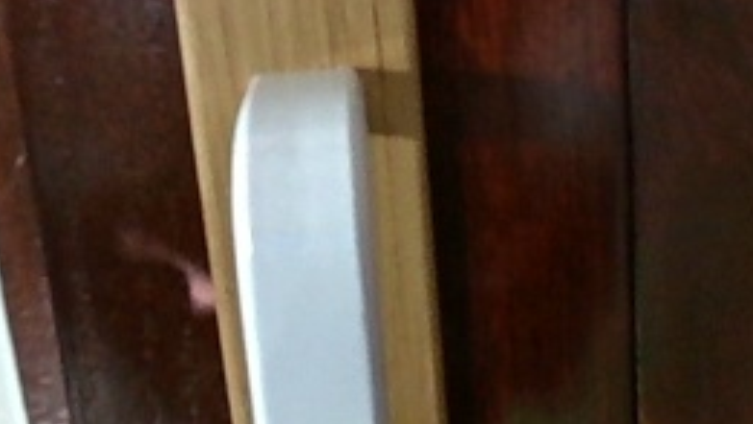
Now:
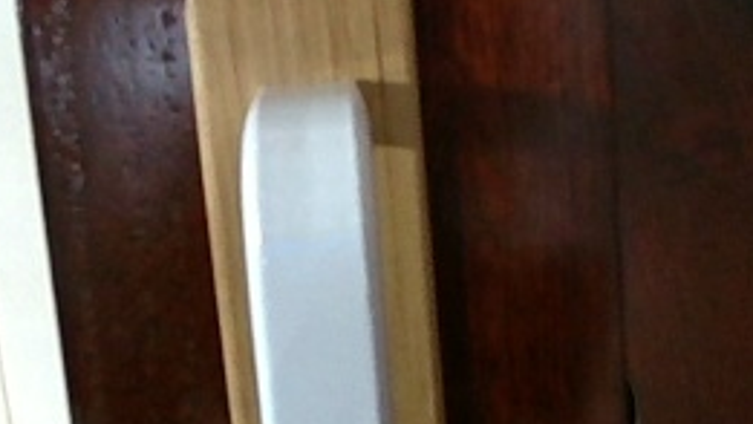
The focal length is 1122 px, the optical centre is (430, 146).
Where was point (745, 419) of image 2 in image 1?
out of view
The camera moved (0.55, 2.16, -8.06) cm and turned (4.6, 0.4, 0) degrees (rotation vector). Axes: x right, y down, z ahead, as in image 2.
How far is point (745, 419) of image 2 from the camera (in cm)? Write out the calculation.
Match in image 1: out of view, so can't triangulate
Depth by eye ≈ 26.1 cm
